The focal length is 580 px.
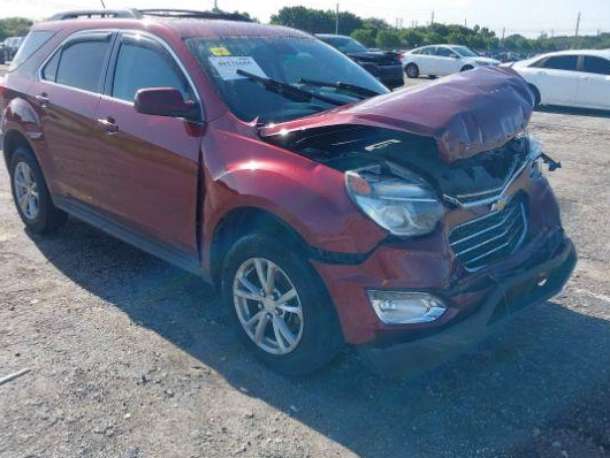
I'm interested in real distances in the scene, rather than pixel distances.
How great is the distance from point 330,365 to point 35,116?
133 inches

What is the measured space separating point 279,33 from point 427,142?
181 centimetres

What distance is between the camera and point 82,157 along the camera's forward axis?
4.40m

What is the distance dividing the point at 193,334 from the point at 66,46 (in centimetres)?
274

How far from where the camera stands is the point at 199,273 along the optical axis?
3617mm

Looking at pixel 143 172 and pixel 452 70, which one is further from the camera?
pixel 452 70

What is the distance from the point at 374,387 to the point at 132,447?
1288 mm

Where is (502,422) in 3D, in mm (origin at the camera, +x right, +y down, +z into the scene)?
(966, 949, 2922)

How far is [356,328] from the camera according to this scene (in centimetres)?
279

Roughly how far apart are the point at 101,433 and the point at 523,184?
2.73 meters

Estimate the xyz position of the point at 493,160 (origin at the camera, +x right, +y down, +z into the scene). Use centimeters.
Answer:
(110, -40, 343)

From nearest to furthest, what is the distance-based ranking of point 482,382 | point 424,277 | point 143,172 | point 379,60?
point 424,277 → point 482,382 → point 143,172 → point 379,60

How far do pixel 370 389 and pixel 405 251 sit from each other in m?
0.91

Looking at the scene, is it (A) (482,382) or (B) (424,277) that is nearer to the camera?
(B) (424,277)

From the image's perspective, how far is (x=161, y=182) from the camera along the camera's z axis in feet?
12.2

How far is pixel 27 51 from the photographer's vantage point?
17.1 ft

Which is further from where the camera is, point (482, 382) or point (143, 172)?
point (143, 172)

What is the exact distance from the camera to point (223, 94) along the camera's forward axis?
350cm

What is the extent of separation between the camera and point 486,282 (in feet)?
9.59

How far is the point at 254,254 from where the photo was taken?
10.2 ft

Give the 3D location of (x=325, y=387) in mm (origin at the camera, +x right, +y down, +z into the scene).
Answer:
(108, 861, 3206)

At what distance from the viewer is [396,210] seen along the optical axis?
9.15ft

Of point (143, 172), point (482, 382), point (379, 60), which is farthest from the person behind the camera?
point (379, 60)
